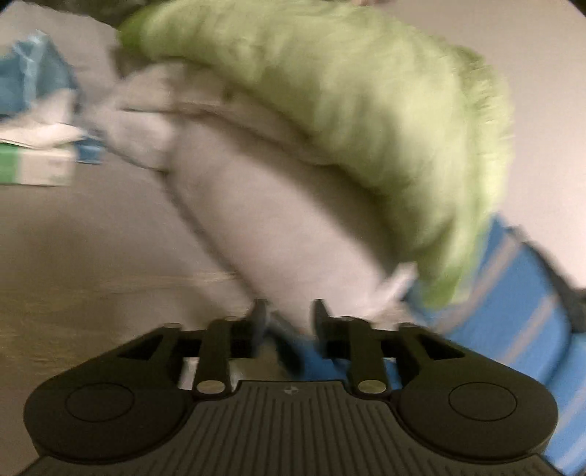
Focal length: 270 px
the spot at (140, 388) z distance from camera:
2.2 inches.
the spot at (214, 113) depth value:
12.4 inches.
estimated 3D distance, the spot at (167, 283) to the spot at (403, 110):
10.2 inches.
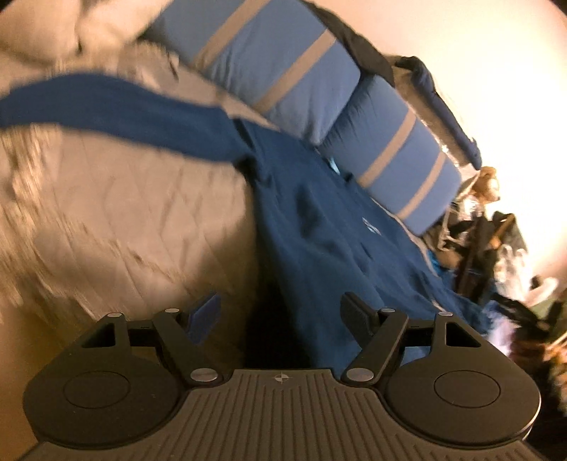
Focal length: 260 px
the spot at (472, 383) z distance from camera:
1.9 inches.
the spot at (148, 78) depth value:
14.2 inches.
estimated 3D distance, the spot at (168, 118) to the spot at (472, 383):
15.1 inches.
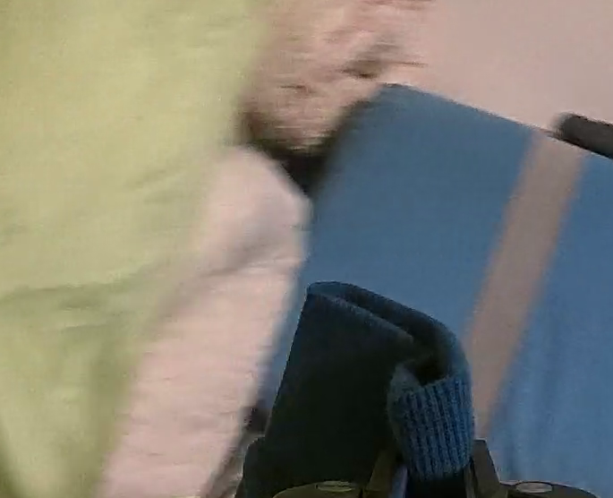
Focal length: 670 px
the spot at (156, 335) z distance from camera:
17.3 inches.
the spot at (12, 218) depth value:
9.3 inches.
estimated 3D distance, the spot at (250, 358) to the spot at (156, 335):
3.3 inches.
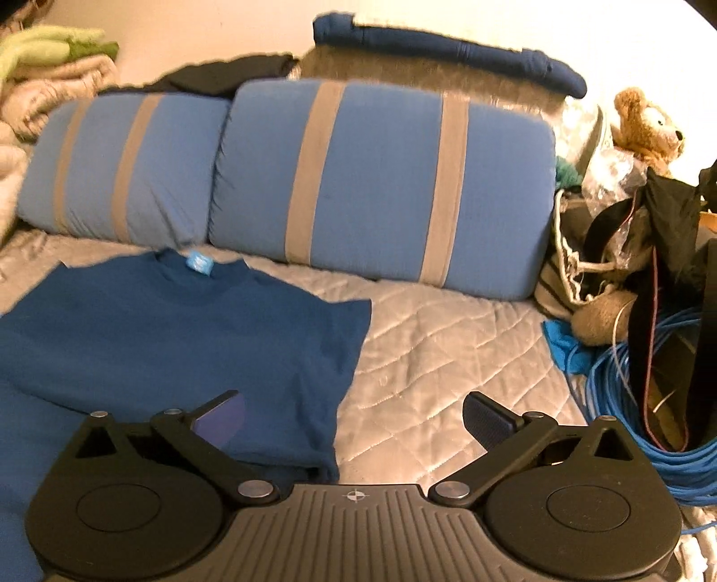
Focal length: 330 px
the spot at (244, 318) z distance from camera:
15.7 inches.
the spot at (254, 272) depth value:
18.4 inches.
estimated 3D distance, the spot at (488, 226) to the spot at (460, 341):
7.9 inches.
